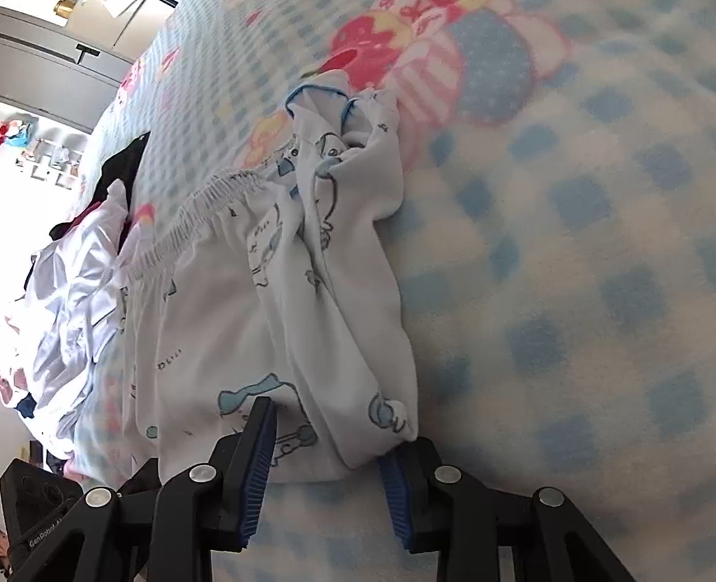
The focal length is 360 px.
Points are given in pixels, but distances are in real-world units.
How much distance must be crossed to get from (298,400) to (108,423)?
270 millimetres

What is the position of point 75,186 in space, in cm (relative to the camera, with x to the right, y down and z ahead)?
(-210.9, -86.1, 198.3)

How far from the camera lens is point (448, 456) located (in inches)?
3.76

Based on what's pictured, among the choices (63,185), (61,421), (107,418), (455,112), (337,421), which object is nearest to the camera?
(337,421)

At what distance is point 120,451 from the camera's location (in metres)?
0.235

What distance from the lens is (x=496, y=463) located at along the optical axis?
8.6 cm

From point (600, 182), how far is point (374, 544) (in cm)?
13.6

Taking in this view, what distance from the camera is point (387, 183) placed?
0.131 metres

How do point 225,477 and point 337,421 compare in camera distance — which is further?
point 337,421

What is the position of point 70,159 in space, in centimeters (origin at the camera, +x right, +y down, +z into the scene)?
(-214.2, -108.0, 191.4)

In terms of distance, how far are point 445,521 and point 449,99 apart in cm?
15.0

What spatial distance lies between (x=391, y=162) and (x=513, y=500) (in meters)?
0.120

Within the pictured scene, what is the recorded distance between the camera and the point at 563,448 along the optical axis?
0.075 m

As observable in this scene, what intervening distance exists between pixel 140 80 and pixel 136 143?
1.662 ft

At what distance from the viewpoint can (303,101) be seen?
154 millimetres

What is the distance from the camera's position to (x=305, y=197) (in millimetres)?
136

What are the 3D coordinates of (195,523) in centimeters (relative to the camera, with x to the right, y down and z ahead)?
(-3.2, 4.7, 5.4)

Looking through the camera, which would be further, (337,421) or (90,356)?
(90,356)

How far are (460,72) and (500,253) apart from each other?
0.091 meters

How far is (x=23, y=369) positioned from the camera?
0.394 meters

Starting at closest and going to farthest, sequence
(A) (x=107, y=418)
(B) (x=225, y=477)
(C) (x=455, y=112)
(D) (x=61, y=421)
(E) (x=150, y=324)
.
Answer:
(B) (x=225, y=477), (C) (x=455, y=112), (E) (x=150, y=324), (A) (x=107, y=418), (D) (x=61, y=421)

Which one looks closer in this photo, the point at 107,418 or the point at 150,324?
the point at 150,324

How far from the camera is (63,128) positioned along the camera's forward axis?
1.929m
